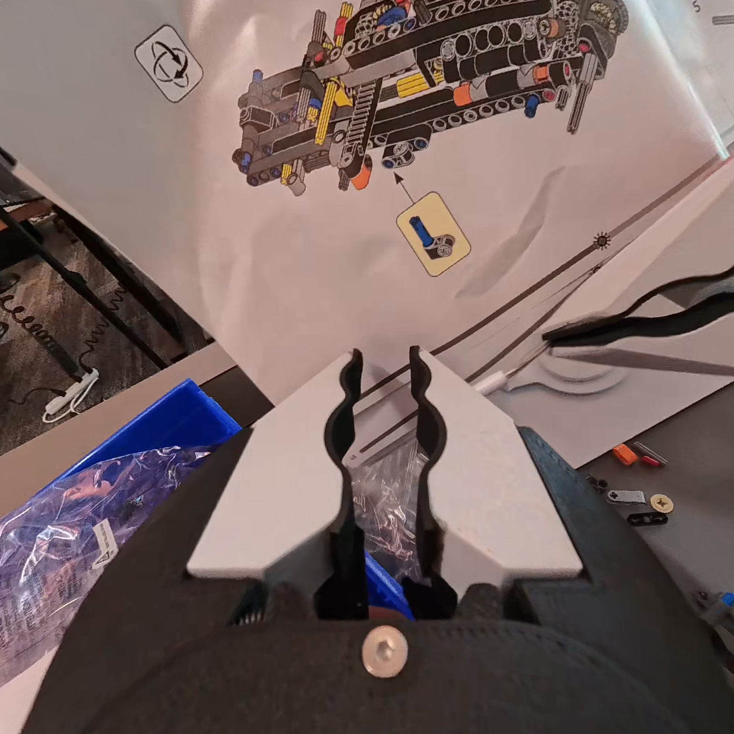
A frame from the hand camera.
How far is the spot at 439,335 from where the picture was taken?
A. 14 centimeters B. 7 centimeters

A. 14 centimeters

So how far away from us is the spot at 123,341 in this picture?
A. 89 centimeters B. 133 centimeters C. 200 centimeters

C. 200 centimeters

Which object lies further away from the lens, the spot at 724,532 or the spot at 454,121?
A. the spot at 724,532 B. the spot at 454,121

A. the spot at 724,532

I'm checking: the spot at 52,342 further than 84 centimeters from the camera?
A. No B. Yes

B. Yes

